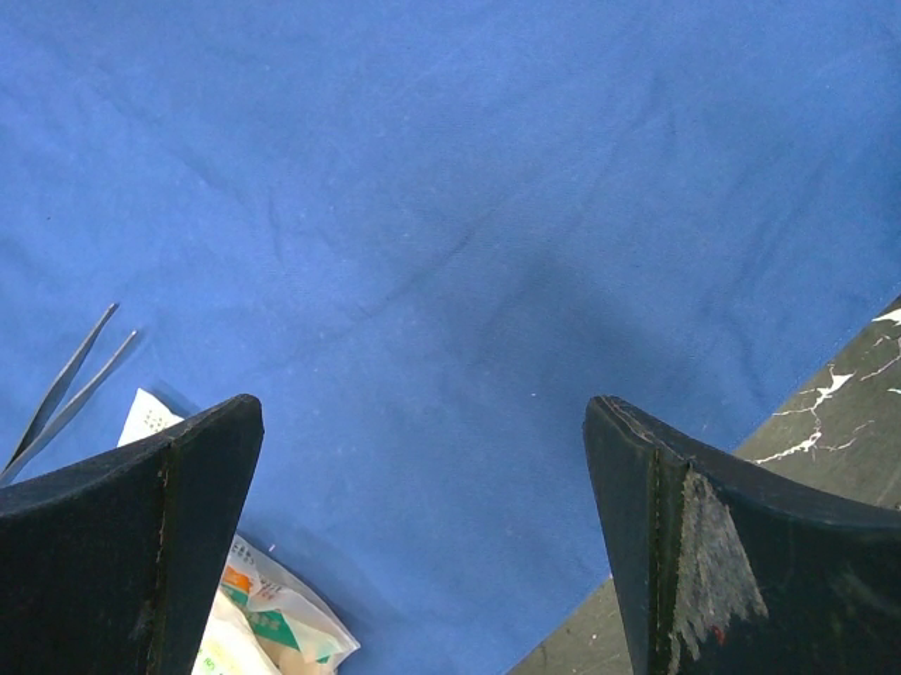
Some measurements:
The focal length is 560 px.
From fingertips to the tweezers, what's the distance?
25.7cm
